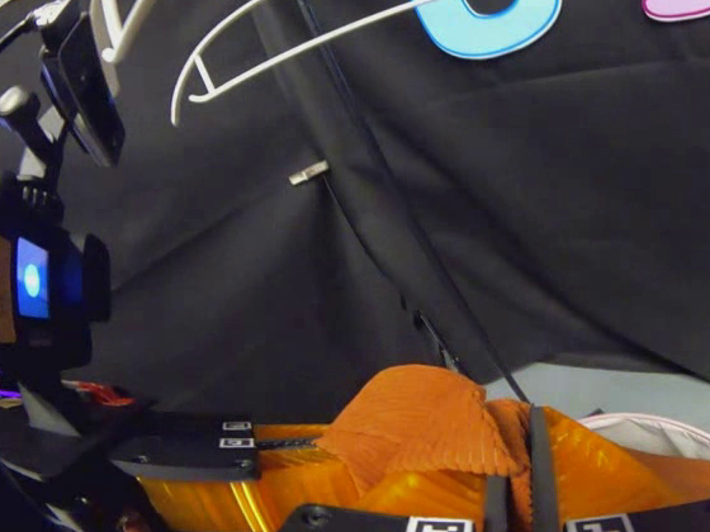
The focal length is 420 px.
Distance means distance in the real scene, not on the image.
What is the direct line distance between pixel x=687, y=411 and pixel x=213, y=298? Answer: Around 1174 millimeters, point to point.
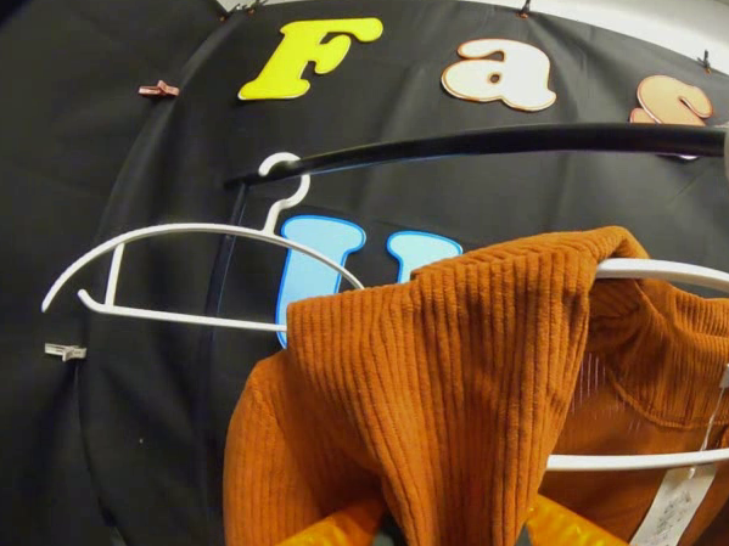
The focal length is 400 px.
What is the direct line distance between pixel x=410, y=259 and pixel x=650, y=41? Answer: Around 892 millimeters, point to point.
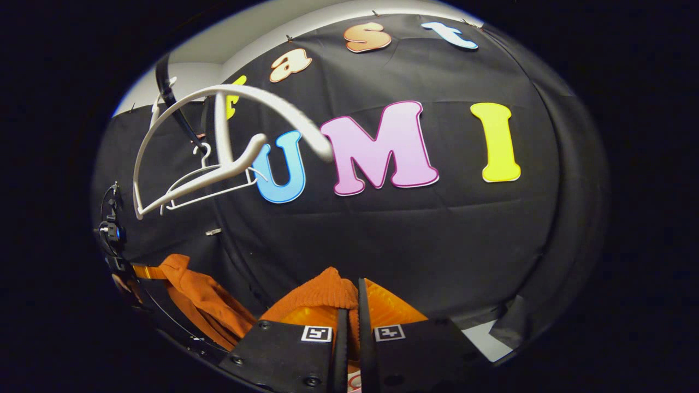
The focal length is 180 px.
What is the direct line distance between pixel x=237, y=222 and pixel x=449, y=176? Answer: Around 1035 millimeters, point to point.
